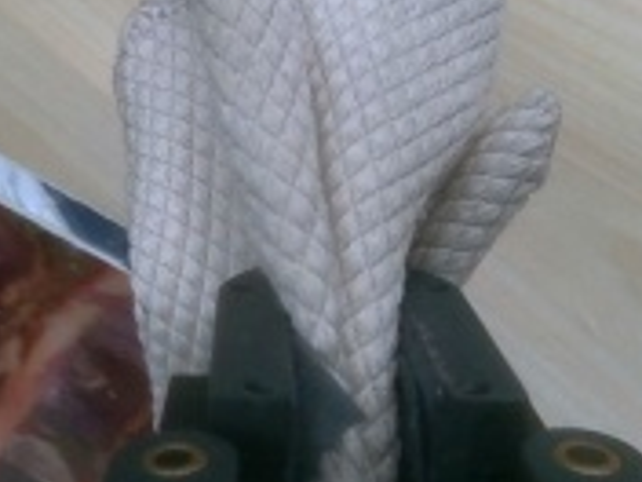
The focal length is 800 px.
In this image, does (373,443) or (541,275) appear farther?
(541,275)

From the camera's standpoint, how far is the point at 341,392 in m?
0.08

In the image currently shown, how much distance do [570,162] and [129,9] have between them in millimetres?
128

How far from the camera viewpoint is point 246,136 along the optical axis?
9.1cm

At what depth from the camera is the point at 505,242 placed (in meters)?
0.18

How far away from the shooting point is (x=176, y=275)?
99 mm

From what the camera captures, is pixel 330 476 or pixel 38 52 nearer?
pixel 330 476

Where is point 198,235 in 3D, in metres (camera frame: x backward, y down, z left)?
(-0.098, -0.001, 0.015)

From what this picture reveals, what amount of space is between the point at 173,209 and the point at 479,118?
0.129 ft

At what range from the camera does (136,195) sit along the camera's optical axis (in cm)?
10.4

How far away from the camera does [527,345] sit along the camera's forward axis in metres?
0.17

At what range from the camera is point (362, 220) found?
8.9 centimetres

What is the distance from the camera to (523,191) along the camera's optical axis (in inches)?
4.05

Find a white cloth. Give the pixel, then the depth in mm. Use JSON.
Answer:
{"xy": [326, 115], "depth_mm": 92}

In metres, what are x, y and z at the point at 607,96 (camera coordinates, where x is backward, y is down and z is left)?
(-0.199, -0.035, -0.069)

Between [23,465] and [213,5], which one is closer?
[213,5]

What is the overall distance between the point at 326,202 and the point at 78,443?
94mm

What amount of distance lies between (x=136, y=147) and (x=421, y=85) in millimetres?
38
